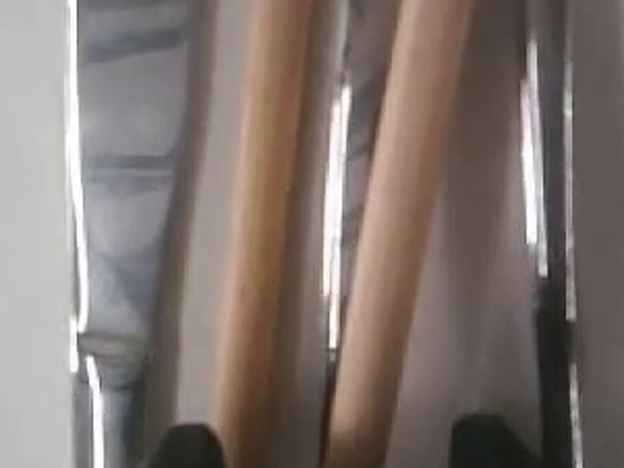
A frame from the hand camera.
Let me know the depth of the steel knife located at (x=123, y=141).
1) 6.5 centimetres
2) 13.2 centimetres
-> 2) 13.2 centimetres
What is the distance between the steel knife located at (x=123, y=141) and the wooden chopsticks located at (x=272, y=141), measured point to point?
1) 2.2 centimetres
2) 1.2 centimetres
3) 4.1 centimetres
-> 1) 2.2 centimetres
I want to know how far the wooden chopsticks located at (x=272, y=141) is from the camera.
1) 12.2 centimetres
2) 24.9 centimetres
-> 1) 12.2 centimetres
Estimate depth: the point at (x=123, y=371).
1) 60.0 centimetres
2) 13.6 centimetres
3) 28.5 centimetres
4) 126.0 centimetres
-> 2) 13.6 centimetres
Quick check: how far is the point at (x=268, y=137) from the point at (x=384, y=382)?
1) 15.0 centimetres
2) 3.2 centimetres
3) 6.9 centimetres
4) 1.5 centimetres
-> 2) 3.2 centimetres
